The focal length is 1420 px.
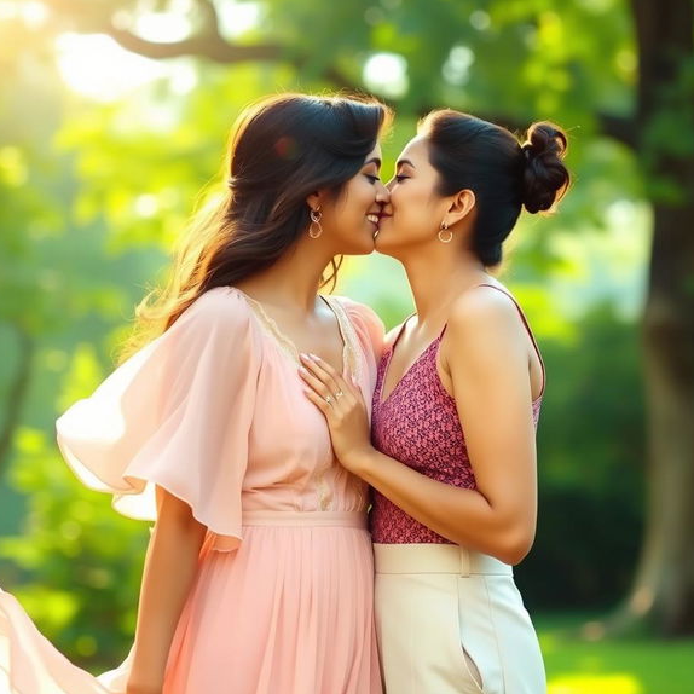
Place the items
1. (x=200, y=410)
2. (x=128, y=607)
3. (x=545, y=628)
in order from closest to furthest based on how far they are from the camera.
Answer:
(x=200, y=410)
(x=128, y=607)
(x=545, y=628)

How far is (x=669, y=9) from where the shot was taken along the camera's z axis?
1206cm

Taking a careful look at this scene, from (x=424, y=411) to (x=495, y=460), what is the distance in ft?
0.83

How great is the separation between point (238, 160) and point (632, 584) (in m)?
14.7

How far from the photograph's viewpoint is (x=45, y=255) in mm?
26912

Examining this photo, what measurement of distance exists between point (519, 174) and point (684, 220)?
9.17m

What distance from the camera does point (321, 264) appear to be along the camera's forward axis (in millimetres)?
3697

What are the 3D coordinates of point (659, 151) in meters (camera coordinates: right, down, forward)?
(2.45, -1.53, 11.15)

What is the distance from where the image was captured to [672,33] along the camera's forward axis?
12069 mm

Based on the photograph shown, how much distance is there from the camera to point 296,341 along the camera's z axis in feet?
11.7

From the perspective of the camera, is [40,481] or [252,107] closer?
[252,107]

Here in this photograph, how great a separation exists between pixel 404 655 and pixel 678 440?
1020 cm

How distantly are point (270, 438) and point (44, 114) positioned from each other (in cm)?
2502

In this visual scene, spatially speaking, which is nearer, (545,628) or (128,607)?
(128,607)

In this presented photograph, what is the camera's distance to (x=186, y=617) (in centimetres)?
343

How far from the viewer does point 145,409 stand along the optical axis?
3384 mm

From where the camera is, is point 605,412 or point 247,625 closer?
point 247,625

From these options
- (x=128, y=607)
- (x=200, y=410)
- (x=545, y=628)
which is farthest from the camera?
(x=545, y=628)

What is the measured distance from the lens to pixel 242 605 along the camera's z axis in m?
3.36

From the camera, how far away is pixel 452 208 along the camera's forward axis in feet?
12.1

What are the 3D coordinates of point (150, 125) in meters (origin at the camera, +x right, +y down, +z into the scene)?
(-2.64, -2.98, 19.17)

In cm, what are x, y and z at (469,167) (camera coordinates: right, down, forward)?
(32, -46, 369)

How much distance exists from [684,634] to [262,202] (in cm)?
1027
